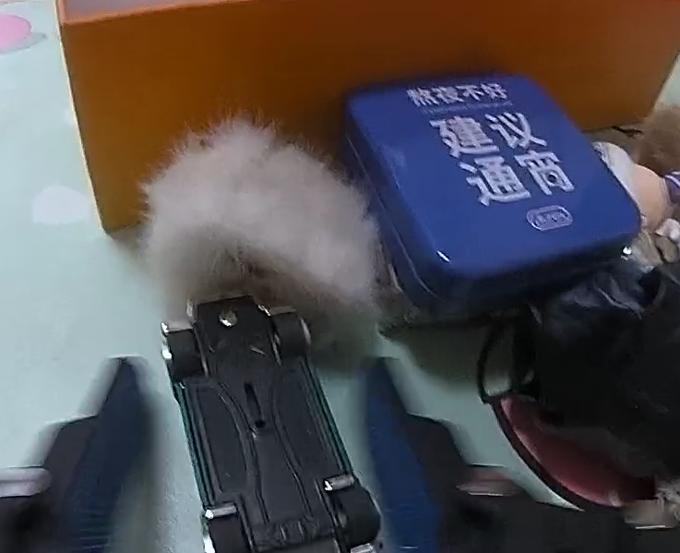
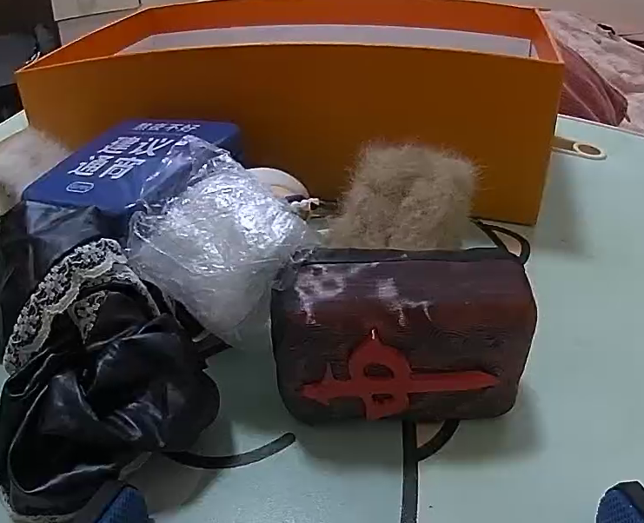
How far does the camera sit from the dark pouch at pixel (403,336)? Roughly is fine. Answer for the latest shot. About 11 cm from the camera.
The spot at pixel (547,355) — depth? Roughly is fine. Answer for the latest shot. 14 cm.
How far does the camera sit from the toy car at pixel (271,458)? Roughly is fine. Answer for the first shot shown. I'd estimate 10 cm.
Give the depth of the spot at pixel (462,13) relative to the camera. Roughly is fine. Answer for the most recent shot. Roughly 27 cm from the viewpoint.
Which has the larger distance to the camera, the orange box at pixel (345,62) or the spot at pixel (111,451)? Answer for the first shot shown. The more distant is the orange box at pixel (345,62).
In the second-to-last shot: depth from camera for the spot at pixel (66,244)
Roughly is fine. It's 15 cm away.
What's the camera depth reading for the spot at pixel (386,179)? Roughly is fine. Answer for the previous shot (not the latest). It's roughly 13 cm from the lens.
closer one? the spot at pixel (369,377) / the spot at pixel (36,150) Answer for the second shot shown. Pretty sure it's the spot at pixel (369,377).
